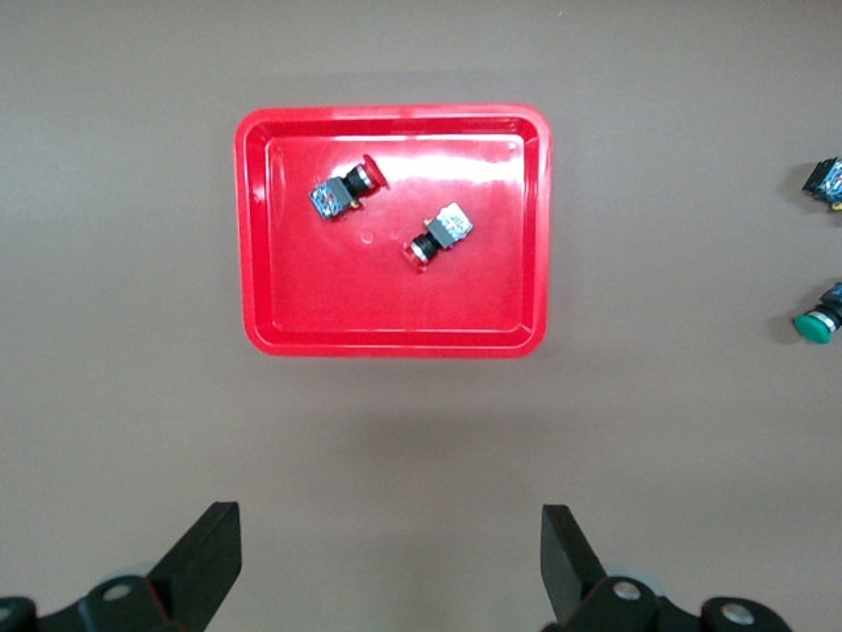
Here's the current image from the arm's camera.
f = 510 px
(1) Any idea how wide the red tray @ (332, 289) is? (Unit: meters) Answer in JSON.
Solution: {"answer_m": 0.329}
